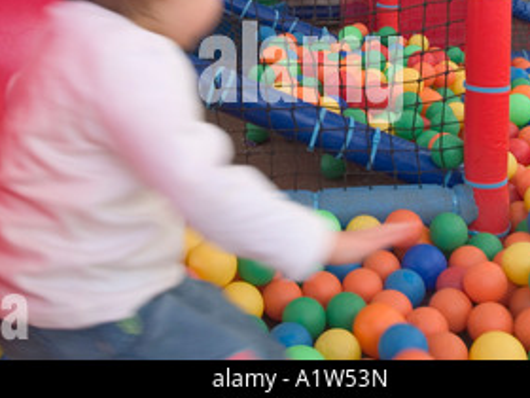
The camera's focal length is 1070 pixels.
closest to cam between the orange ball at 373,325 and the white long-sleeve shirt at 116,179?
Pretty sure it's the white long-sleeve shirt.
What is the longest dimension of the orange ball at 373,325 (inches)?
Roughly 2.2 inches.
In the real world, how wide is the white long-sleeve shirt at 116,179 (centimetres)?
Just about 28.1 centimetres.
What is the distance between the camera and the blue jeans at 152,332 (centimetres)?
About 91.6 centimetres from the camera.
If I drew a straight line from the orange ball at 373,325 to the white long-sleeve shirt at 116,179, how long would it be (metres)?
Looks like 0.398 metres.
